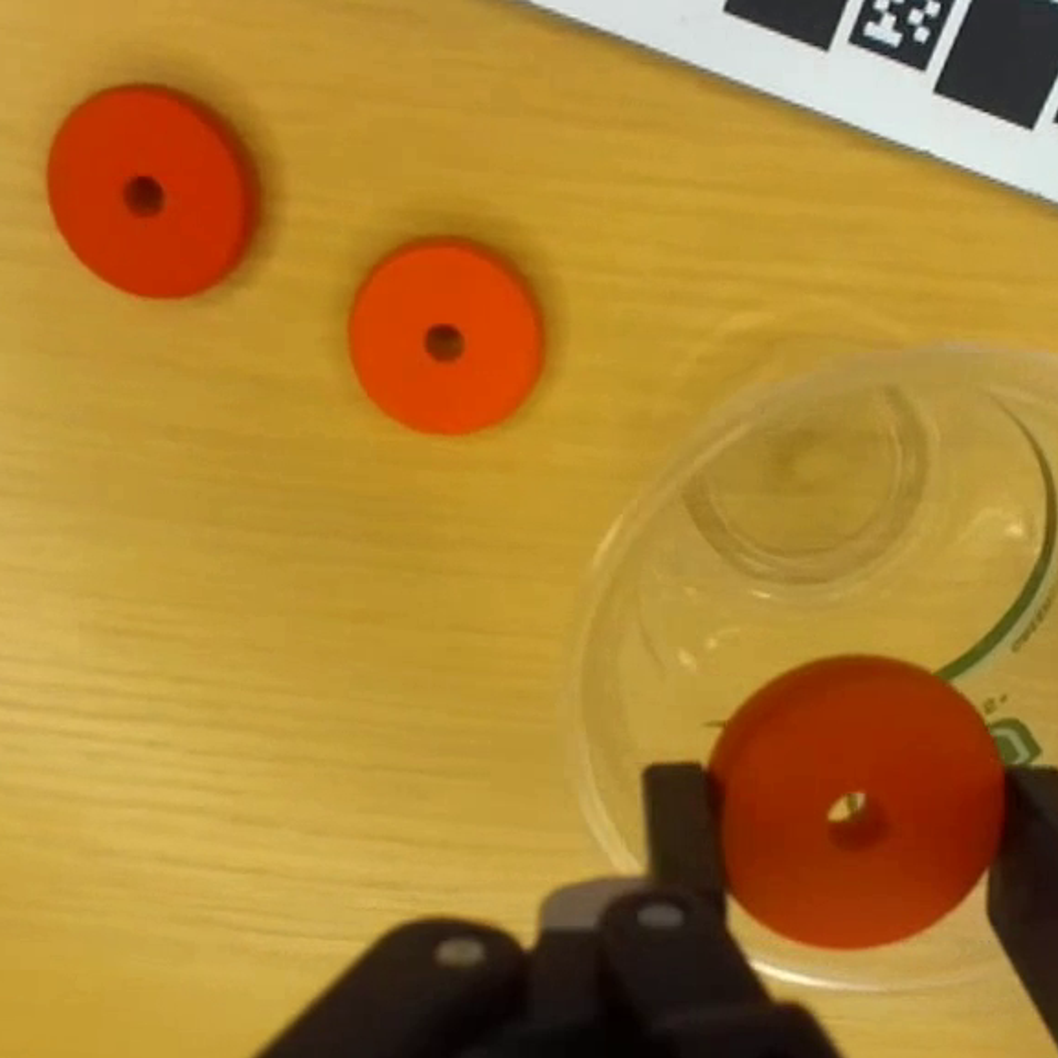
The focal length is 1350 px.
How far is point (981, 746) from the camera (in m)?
0.160
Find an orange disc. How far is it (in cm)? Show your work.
Position in the image: (856, 755)
Edges: (840, 659), (882, 942)
Span in pixels = sqrt((882 - 840)^2 + (942 - 659)^2) = 286 px
True span: about 3.6 cm
Depth = focal length * true span / span in pixels = 1350 * 3.6 / 286 = 17.0 cm
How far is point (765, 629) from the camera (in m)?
0.283
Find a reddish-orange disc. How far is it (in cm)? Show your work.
Position in the image: (449, 318)
Edges: (446, 239), (446, 434)
Span in pixels = 434 - 239 = 195 px
True span: about 3.6 cm
Depth = focal length * true span / span in pixels = 1350 * 3.6 / 195 = 24.9 cm
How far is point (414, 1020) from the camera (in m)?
0.108
